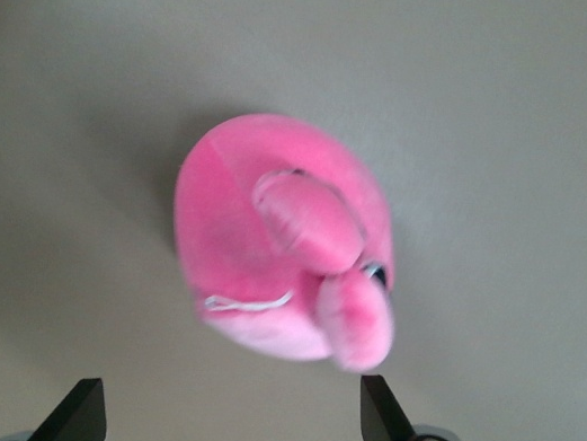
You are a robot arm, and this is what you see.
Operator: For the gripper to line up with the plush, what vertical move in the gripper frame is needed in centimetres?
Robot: up 5.6
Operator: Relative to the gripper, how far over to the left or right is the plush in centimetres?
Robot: right 2.0
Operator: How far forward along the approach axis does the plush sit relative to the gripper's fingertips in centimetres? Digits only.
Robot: 3.4
